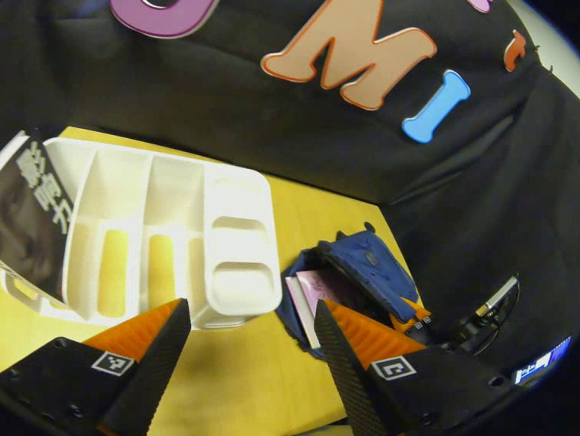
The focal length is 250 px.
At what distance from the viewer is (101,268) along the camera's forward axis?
309mm

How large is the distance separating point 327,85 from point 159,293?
554 millimetres

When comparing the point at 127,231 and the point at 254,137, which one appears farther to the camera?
the point at 254,137

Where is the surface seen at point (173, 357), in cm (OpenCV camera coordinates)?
(-5.7, 8.5, 10.0)

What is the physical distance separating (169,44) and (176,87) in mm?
110

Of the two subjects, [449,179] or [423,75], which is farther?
[449,179]

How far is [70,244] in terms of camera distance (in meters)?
0.18

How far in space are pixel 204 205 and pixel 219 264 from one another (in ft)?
0.29

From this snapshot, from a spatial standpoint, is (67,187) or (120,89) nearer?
(67,187)

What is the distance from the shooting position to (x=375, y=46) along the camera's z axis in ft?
1.17

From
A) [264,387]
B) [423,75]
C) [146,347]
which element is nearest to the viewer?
[146,347]

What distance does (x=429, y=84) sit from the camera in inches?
18.36

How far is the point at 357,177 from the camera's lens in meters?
0.78

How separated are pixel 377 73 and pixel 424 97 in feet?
0.61

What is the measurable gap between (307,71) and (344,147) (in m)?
0.28

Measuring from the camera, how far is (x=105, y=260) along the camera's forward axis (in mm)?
322

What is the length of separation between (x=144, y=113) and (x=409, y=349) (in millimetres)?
591

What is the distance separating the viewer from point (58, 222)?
21.7cm

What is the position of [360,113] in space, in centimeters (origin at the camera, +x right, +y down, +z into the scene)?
(17.9, -28.3, 53.4)

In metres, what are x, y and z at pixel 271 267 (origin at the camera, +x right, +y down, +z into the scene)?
(-0.023, 0.074, 0.319)

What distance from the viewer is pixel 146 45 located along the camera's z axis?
0.903ft

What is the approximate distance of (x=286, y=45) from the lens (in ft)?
1.11

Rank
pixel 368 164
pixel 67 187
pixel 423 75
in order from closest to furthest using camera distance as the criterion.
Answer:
1. pixel 67 187
2. pixel 423 75
3. pixel 368 164
